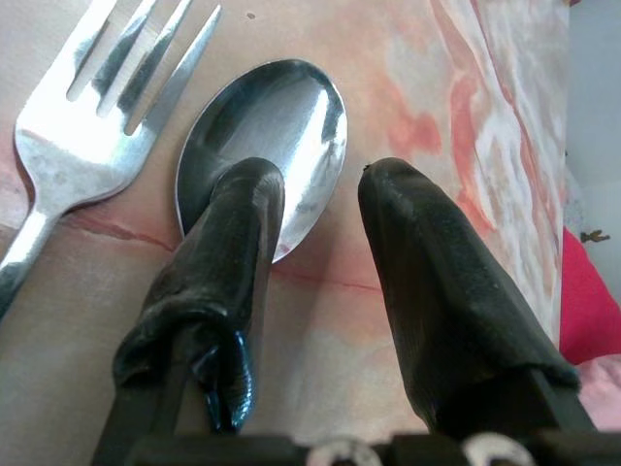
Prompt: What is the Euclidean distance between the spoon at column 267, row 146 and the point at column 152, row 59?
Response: 3.8 centimeters

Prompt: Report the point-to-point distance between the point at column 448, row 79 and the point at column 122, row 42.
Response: 15.9 centimeters

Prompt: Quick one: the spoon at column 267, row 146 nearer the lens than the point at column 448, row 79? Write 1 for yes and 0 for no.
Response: 1

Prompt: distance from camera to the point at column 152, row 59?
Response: 9.1 centimeters, roughly.

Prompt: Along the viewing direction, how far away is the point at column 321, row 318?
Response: That's 11.7 centimeters.

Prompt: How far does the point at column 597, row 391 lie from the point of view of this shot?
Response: Roughly 49.3 centimeters.

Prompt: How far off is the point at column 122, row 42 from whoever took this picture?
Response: 8.7 centimeters from the camera.

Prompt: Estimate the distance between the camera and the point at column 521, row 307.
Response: Around 6.1 centimeters.

